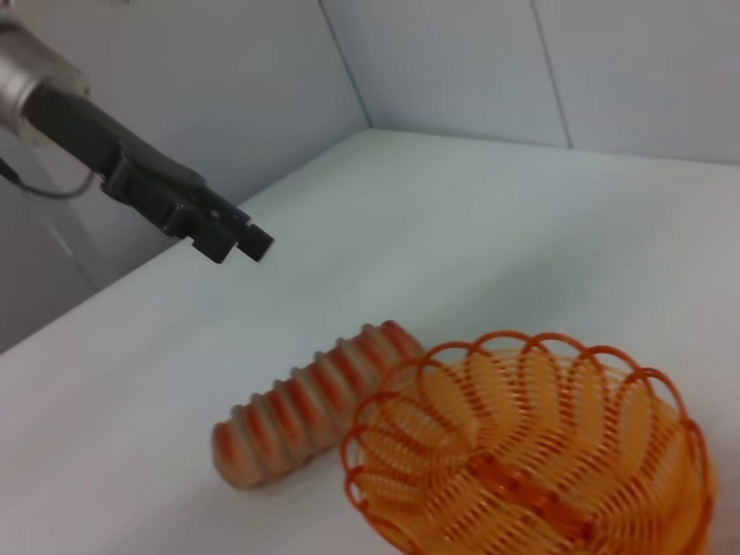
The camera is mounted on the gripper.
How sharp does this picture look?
Slightly blurry

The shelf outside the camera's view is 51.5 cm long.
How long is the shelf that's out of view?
51.5 cm

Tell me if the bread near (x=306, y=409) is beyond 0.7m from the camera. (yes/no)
no

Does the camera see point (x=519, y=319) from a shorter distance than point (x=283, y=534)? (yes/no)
no

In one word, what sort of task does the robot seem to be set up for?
Grasping

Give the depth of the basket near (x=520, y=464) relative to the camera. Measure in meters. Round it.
0.39m

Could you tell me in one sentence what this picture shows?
A dark robot gripper reaches over a white surface holding an orange woven basket and a ridged, bread-like item in brown and tan.

